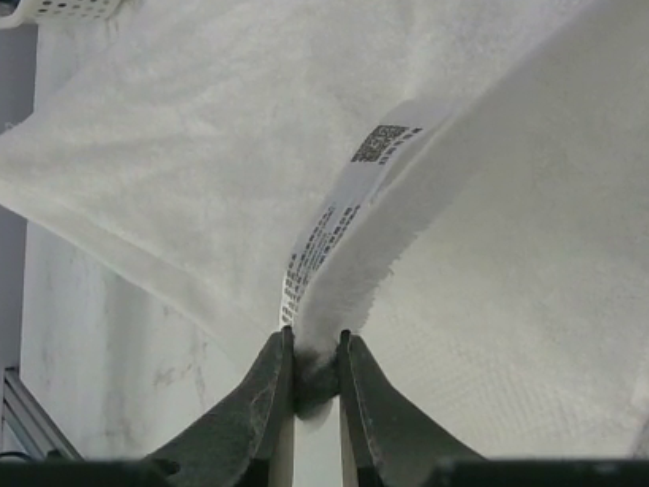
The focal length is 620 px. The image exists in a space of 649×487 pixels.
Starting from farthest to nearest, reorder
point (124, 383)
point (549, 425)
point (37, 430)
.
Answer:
point (37, 430)
point (124, 383)
point (549, 425)

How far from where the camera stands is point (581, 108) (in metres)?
0.24

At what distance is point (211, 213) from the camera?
0.40 metres

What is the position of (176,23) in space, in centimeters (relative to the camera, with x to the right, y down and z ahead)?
(-11.5, -17.1, 48.6)

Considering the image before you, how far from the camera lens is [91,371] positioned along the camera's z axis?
0.62 metres

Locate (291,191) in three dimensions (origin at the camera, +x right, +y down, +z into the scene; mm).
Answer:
(-20, -31, 370)

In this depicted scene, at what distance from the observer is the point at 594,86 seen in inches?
9.48

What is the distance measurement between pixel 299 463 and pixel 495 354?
161 millimetres

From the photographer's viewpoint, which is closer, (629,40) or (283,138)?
(629,40)

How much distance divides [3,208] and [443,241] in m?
0.71

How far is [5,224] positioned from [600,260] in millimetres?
789

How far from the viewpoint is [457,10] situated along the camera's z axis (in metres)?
0.29

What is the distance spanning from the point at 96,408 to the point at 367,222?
0.55m

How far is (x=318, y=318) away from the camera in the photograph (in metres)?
0.14

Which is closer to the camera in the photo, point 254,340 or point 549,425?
point 549,425

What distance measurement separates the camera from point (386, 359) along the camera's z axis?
1.054 ft

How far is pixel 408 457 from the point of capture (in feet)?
0.25
